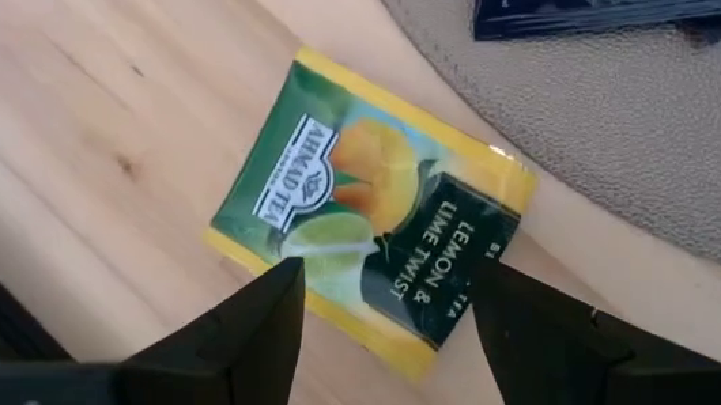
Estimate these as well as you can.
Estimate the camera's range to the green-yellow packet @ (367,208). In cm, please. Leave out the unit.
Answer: 12.2
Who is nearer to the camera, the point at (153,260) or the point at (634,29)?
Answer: point at (634,29)
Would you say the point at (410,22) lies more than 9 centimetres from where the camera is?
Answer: yes
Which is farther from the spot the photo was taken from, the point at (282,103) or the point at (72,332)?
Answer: point at (72,332)
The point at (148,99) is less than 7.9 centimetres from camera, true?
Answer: no
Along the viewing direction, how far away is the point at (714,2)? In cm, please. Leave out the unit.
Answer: 10.4
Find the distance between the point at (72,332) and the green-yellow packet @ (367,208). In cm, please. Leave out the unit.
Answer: 11.2
